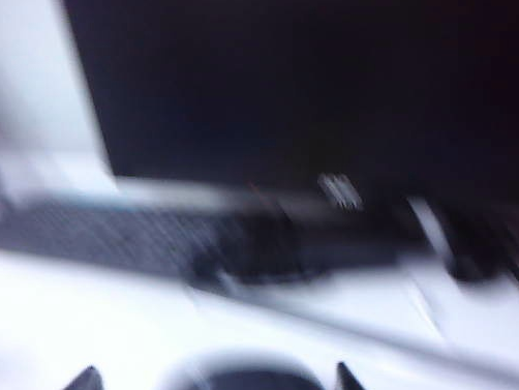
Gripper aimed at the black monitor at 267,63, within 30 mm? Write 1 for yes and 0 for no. 1
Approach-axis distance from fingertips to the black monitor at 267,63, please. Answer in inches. about 10.0 in
